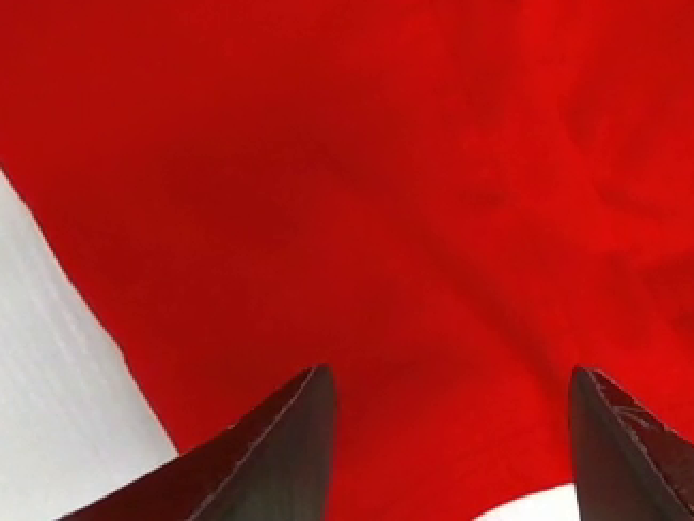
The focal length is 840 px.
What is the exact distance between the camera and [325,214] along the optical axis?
0.22 meters

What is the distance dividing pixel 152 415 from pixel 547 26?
148 millimetres

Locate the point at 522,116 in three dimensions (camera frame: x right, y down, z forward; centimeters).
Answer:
(4.6, -3.7, 21.6)

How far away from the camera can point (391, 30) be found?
215mm

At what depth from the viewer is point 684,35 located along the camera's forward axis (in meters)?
0.21

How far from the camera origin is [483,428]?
22.4 centimetres

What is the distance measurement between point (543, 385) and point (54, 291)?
13.3cm

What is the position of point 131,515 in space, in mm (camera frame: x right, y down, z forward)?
(-21, 25, 86)

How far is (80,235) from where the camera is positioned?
0.748ft

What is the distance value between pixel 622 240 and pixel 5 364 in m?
0.17

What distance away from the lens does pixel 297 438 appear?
0.12 m

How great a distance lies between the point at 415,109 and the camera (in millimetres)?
217

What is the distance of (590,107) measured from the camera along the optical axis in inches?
8.51

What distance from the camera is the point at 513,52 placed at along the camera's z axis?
0.21 metres

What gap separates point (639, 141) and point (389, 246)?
0.07 meters

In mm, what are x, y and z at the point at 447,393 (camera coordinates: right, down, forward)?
(27, 36, 223)

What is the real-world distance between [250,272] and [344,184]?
0.110 feet
